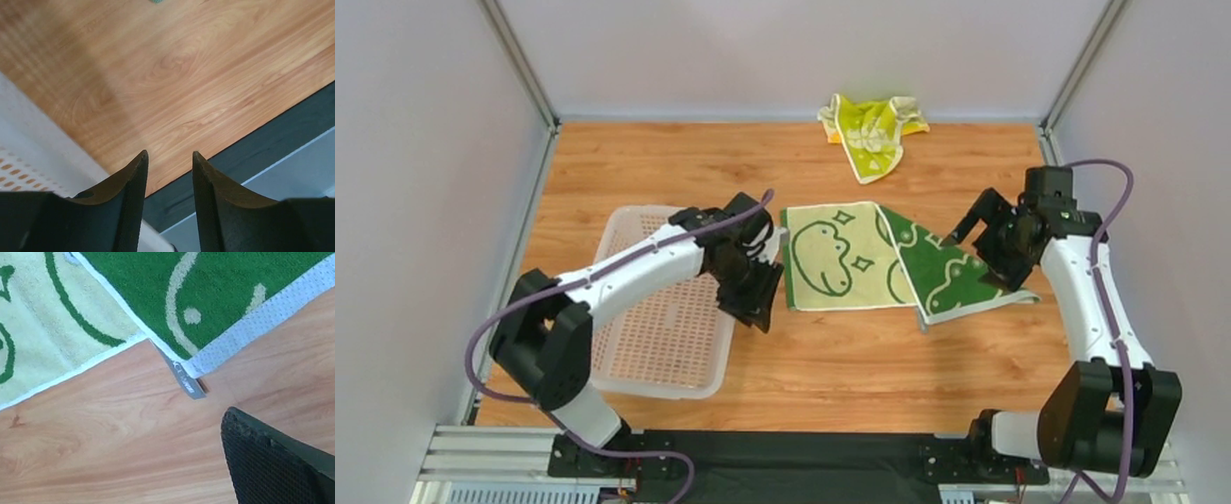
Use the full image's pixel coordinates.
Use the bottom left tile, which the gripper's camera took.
Operator: Which one is farther, camera-wise: the surface at (227, 271) or the surface at (100, 293)?
Robot: the surface at (100, 293)
Operator: camera to the surface at (131, 391) distance pls
In meters, please.
Robot: Estimated at 0.322 m.
Operator: Find the distance between the surface at (140, 354) and the camera. In meters, please.
Robot: It's about 0.301 m away.
Operator: How far does the camera sit from the surface at (89, 253) (meters)?
Robot: 0.262 m.
Operator: What depth does the camera see the surface at (285, 481) at (meters)?
Robot: Depth: 0.103 m.
